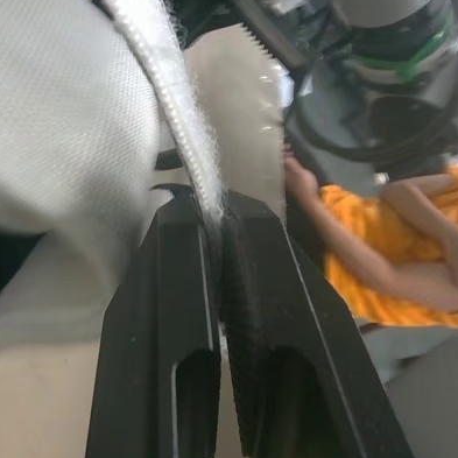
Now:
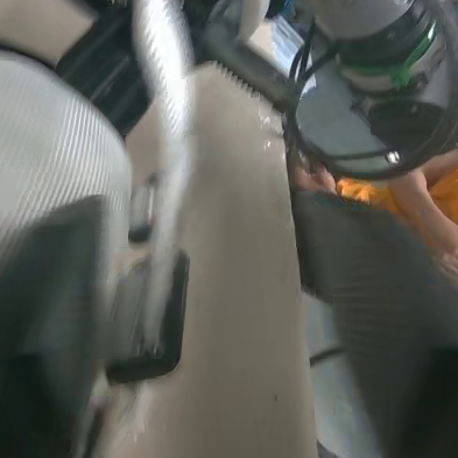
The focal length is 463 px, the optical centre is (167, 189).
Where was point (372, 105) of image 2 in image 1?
[374, 99]
